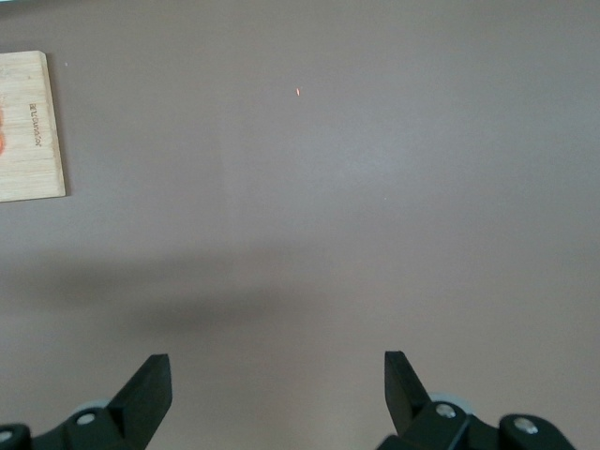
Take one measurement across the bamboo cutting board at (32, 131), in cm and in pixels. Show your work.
True size ≈ 24.4 cm
Edges: (32, 52), (32, 198)
Size in pixels = 198 − 52 = 146 px
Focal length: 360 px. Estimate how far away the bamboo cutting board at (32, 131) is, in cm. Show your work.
Depth = focal length × true size ÷ size in pixels = 360 × 24.4 ÷ 146 = 60.2 cm
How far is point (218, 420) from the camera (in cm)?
66.0
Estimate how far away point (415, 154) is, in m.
0.613
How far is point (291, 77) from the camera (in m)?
0.606
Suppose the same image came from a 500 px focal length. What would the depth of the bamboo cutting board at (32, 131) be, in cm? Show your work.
Depth = focal length × true size ÷ size in pixels = 500 × 24.4 ÷ 146 = 83.6 cm
